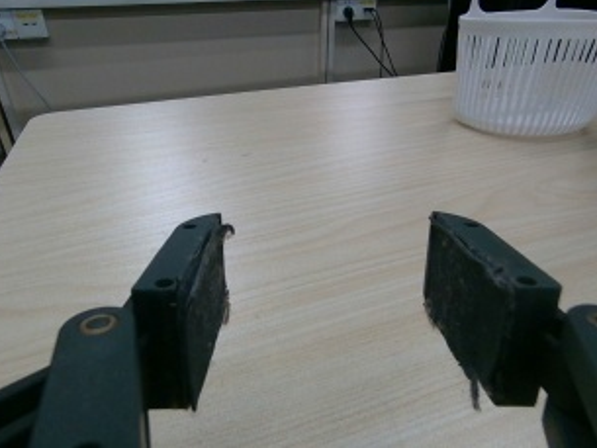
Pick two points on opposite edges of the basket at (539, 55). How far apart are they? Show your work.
Real size ≈ 12.5 cm
Opposite edges: (497, 131), (555, 7)
Size in the image = √((555 - 497)² + (131 - 7)²) = 137 px
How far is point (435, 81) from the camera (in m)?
0.589
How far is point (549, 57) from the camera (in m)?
0.352
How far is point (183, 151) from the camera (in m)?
0.365
